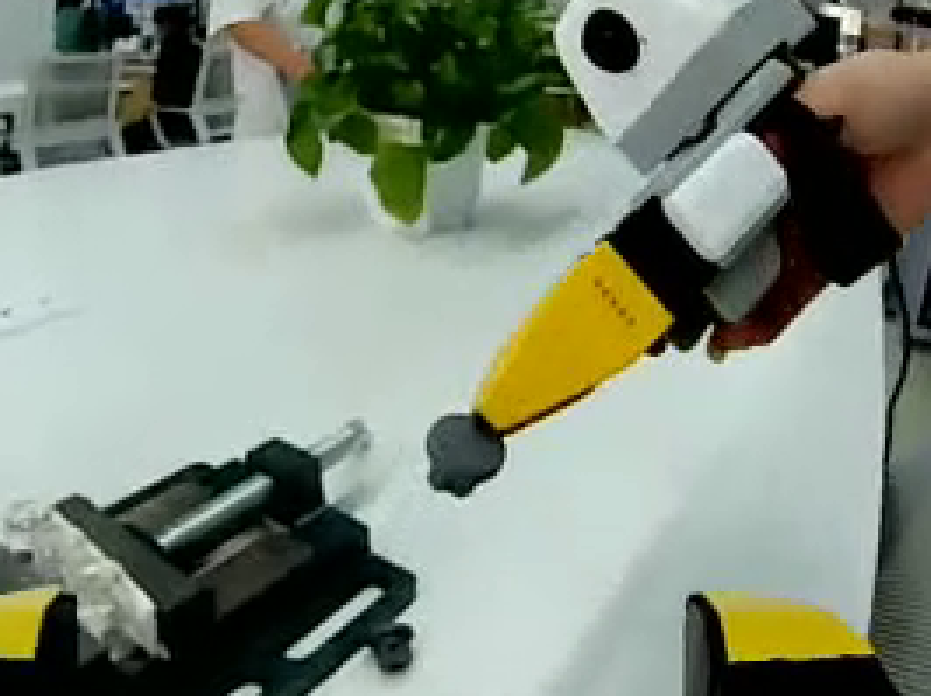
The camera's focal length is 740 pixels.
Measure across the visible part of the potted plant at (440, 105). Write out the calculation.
True span ≈ 29.4 cm
Endpoints: (294, 108), (557, 103)
Span in the image = √((557 - 294)² + (108 - 103)²) = 263 px
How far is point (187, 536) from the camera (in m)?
0.266
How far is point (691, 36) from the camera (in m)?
0.208
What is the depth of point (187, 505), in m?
0.301
